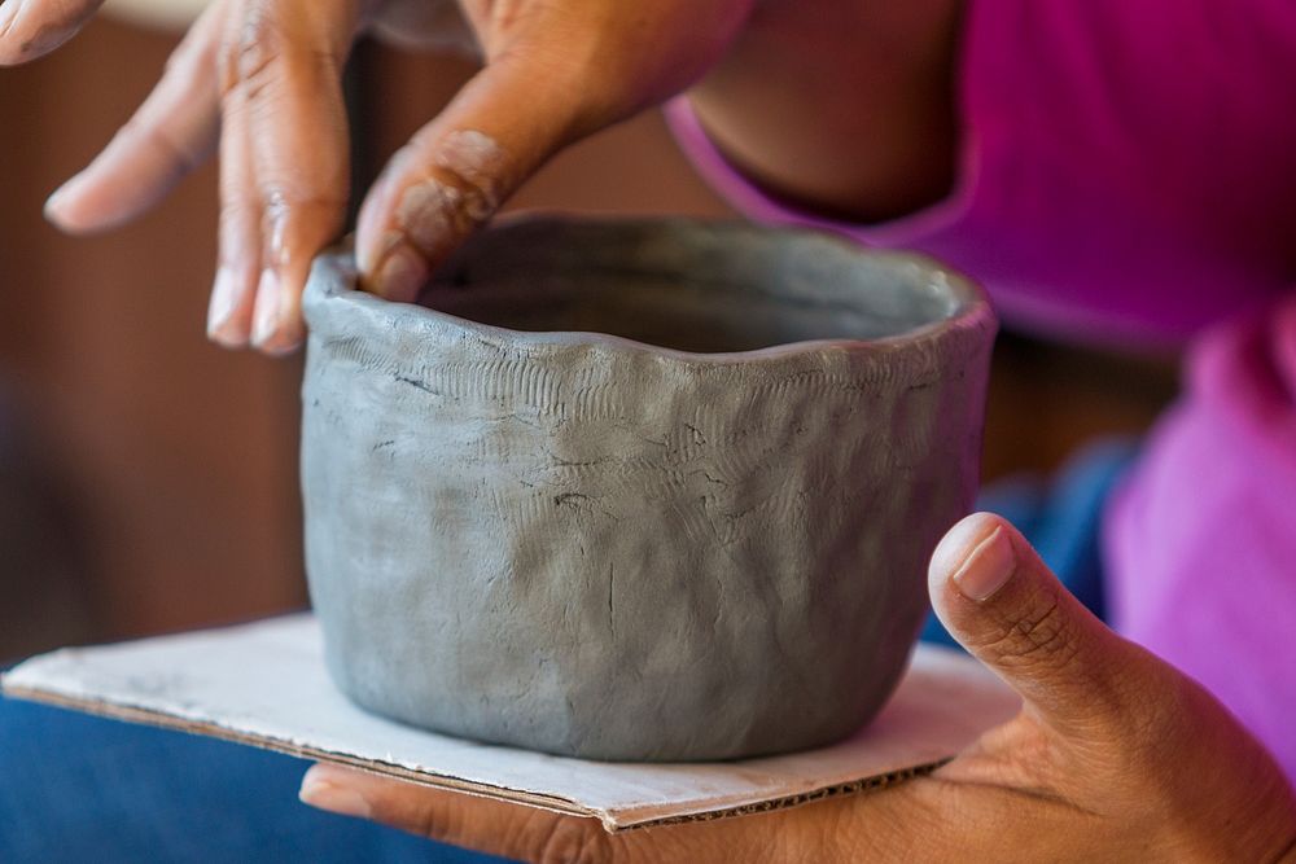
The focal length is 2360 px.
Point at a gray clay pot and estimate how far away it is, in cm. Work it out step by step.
Pixel: (639, 485)
Edges: (307, 531), (976, 433)
Apparent span = sqrt((976 - 307)^2 + (531 - 433)^2) = 676 px
Real span: about 12.2 cm
Depth = focal length * real span / apparent span = 2360 * 12.2 / 676 = 42.6 cm
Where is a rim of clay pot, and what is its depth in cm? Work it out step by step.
Pixel: (438, 323)
Edges: (303, 302), (993, 312)
Apparent span = sqrt((993 - 303)^2 + (312 - 302)^2) = 690 px
Real span: about 12.5 cm
Depth = focal length * real span / apparent span = 2360 * 12.5 / 690 = 42.8 cm
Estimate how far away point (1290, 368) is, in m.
0.565
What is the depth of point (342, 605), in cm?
44.6
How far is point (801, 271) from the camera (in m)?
0.501
